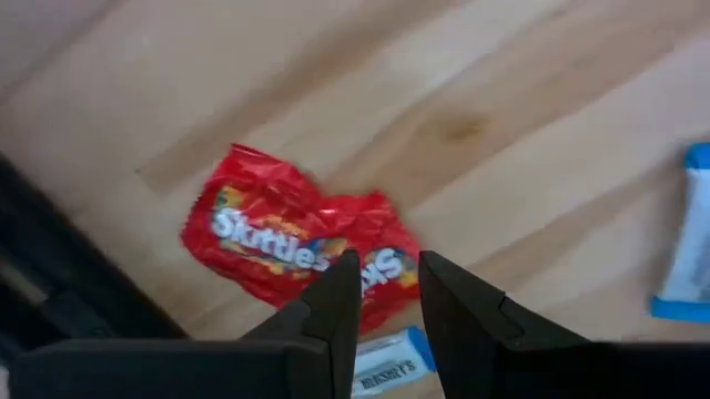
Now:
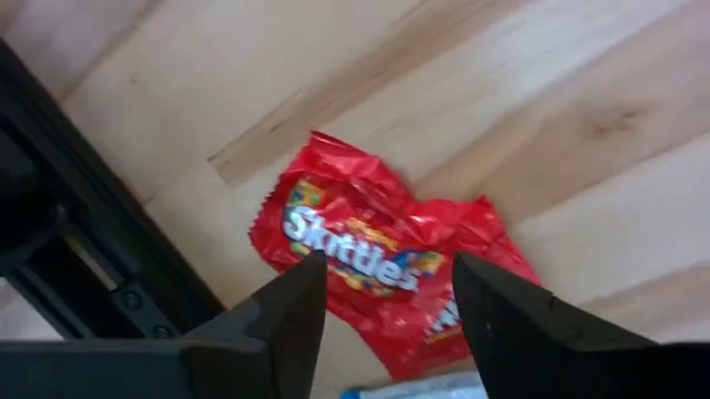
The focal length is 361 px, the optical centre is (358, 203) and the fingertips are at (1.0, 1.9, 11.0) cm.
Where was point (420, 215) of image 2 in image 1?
[327, 208]
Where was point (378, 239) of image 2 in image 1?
[293, 231]
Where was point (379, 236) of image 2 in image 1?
[294, 228]
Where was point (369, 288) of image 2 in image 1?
[290, 273]
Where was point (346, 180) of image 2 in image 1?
[264, 183]
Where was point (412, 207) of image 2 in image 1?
[320, 203]
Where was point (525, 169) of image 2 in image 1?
[406, 166]
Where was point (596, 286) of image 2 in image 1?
[470, 253]
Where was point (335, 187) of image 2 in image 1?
[255, 190]
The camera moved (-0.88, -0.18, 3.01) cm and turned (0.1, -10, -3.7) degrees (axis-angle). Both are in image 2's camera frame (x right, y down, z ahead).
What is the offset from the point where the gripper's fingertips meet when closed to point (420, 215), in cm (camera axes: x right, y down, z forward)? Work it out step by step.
Match in image 1: (327, 208)
Lens distortion: small
Corrected for the turn = (327, 208) rotated by (-0.1, 10, 3.7) degrees = (390, 209)
Disparity in x = 390 − 420 = -30 px
Pixels from centre = 390 − 358 = 32 px
Depth = (focal length × move right − pixels from centre × move ahead) / disparity = (361 × (-0.88) − 32 × 3.01) / (-30) = (-317.68 − 96.32) / (-30) = -414 / (-30) = 13.8 cm
Right of the camera = (x − centre x) × depth / focal length = (420 − 358) × 13.8 / 361 = 2.4 cm
Down from the camera = (y − centre y) × depth / focal length = (215 − 203) × 13.8 / 361 = 0.5 cm
From the fingertips = (right, down, depth) − fingertips = (2.4, 0.5, 13.8) − (1.0, 1.9, 11.0) = (1.4, -1.4, 2.8) cm
Between the fingers? no
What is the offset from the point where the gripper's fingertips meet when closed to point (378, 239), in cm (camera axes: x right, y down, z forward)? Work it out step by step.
Match in image 1: (293, 231)
Lens distortion: small
Corrected for the turn = (293, 231) rotated by (-0.1, 10, 3.7) degrees = (355, 229)
Disparity in x = 355 − 378 = -23 px
Pixels from centre = 355 − 358 = -3 px
Depth = (focal length × move right − pixels from centre × move ahead) / disparity = (361 × (-0.88) − (-3) × 3.01) / (-23) = (-317.68 − (-9.03)) / (-23) = -308.65 / (-23) = 13.4 cm
Right of the camera = (x − centre x) × depth / focal length = (378 − 358) × 13.4 / 361 = 0.7 cm
Down from the camera = (y − centre y) × depth / focal length = (239 − 203) × 13.4 / 361 = 1.3 cm
From the fingertips = (right, down, depth) − fingertips = (0.7, 1.3, 13.4) − (1.0, 1.9, 11.0) = (-0.3, -0.6, 2.4) cm
Between the fingers? no
